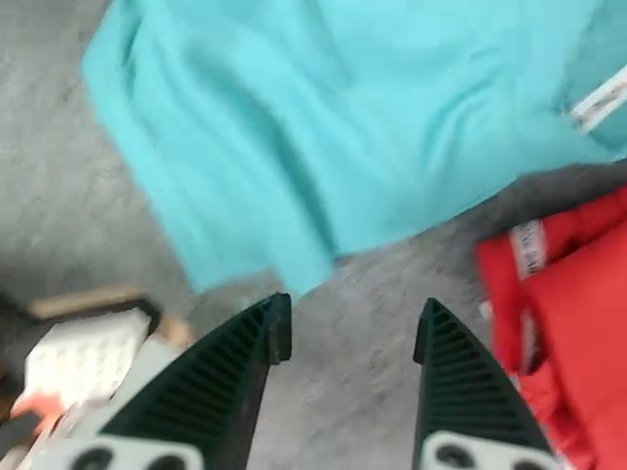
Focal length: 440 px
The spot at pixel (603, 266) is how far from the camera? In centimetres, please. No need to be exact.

roughly 17 centimetres

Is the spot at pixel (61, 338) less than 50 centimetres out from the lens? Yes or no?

yes

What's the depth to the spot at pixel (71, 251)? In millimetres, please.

roughly 213 millimetres

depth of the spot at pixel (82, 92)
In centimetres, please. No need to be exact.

roughly 18 centimetres

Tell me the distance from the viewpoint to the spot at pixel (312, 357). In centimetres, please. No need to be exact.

roughly 24 centimetres

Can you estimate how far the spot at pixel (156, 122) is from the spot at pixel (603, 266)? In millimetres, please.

roughly 190 millimetres

